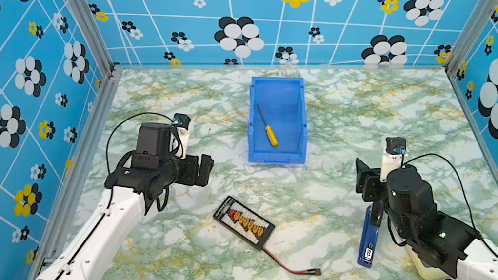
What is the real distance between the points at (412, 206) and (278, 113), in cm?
55.7
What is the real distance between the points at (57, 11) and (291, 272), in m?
0.91
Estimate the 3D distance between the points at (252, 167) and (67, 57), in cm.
61.5
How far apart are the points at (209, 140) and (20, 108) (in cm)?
47.2
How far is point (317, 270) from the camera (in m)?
0.82
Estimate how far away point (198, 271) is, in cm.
82.2
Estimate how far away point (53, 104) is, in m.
0.97
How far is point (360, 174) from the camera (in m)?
0.73
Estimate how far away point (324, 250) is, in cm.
85.4
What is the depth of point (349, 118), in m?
1.09
